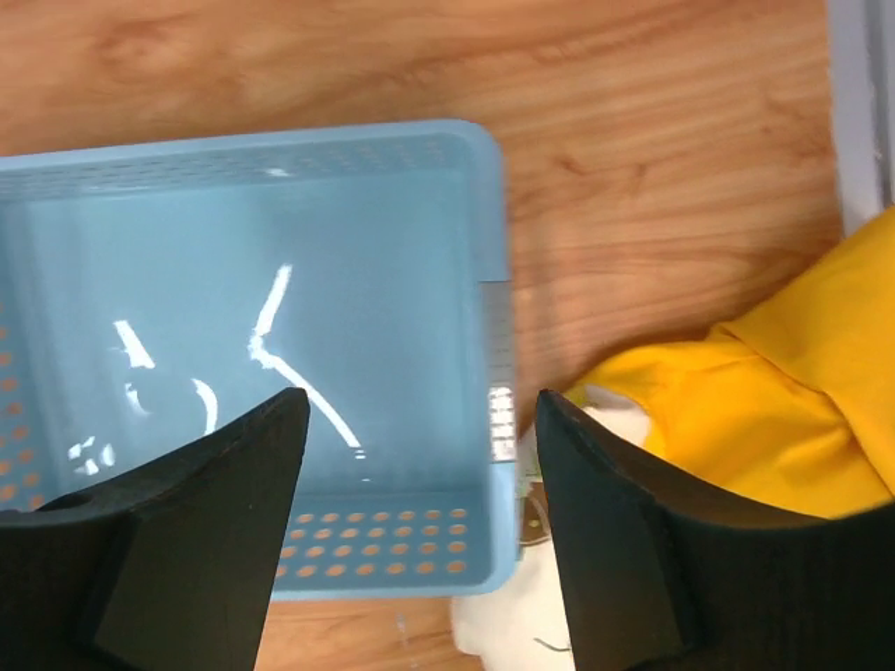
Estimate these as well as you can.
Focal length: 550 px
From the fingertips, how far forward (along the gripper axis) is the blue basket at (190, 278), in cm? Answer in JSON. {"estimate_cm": 14.7}
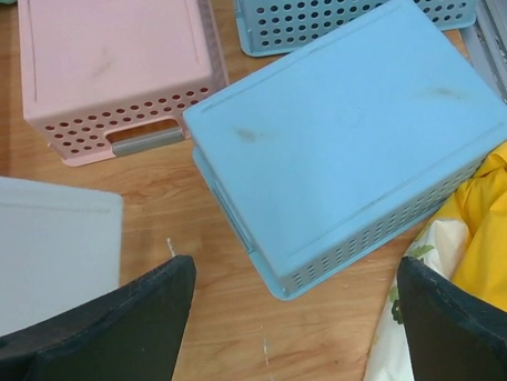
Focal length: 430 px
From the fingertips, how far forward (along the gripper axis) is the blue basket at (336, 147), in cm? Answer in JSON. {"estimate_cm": 22.1}
